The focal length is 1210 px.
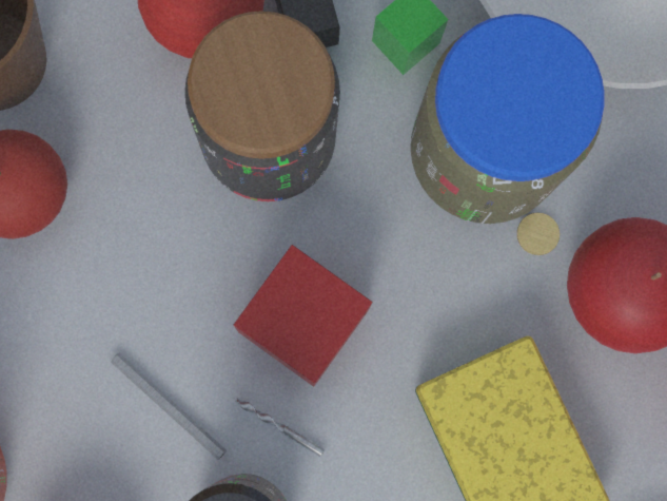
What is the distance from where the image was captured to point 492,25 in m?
0.596

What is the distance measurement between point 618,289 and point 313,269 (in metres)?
0.161

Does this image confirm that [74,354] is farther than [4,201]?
Yes

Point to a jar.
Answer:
[263, 104]

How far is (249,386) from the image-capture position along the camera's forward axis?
2.260ft

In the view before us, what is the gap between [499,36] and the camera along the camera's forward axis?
59.5 cm

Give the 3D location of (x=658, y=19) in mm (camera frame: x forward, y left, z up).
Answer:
(721, -193, 138)

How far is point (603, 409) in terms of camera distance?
0.691 m

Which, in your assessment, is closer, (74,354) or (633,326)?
(633,326)

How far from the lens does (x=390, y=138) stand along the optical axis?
712 mm

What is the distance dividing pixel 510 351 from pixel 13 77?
30.5 cm

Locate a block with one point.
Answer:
[409, 31]

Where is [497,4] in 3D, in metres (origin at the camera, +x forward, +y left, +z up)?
(0.699, -0.095, 0.142)

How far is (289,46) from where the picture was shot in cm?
59.7

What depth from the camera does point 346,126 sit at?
712 millimetres

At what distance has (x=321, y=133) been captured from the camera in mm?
610

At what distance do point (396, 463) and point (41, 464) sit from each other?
7.82 inches

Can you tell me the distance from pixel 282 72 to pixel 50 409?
23.9cm
